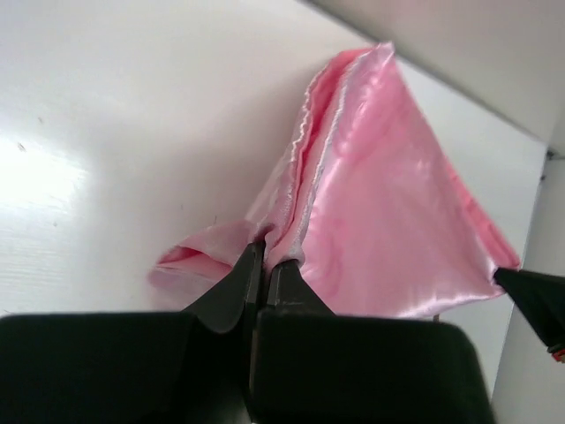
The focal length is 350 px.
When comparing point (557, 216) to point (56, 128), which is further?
point (557, 216)

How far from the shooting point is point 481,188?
0.689 meters

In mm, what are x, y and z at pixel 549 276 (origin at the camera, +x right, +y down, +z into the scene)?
(261, 59, 335)

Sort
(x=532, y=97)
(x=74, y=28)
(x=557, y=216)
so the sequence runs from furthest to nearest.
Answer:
(x=557, y=216)
(x=532, y=97)
(x=74, y=28)

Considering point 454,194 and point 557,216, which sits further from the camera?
point 557,216

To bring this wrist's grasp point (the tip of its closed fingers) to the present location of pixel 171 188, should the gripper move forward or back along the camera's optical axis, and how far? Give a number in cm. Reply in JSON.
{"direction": "forward", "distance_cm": 26.1}

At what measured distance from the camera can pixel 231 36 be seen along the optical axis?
0.426 metres

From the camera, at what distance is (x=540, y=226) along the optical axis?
2.730ft

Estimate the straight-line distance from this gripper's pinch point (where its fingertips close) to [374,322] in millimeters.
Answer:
116

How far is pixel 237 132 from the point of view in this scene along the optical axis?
0.441 metres

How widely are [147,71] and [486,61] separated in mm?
477

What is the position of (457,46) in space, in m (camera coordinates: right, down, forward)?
(0.251, -0.242, 0.492)

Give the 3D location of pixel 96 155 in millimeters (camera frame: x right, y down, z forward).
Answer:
(-201, -65, 372)

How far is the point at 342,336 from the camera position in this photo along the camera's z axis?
0.109 ft

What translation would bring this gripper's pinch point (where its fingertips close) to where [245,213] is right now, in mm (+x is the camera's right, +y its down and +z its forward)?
(-42, -19, 307)

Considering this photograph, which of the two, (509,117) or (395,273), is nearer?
(395,273)

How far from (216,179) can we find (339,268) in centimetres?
19.4

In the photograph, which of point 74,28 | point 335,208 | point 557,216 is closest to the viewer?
point 74,28

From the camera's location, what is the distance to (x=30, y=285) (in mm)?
357

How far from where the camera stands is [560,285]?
1.054ft

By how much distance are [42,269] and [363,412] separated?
0.422 metres

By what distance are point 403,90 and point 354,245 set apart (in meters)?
0.245

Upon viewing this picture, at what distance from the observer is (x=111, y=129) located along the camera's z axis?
0.376m

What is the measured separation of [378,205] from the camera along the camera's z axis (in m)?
0.455

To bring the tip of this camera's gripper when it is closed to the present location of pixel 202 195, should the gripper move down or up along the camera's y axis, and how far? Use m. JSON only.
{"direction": "up", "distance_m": 0.041}

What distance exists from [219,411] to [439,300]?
382mm

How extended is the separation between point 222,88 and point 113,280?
10.27 inches
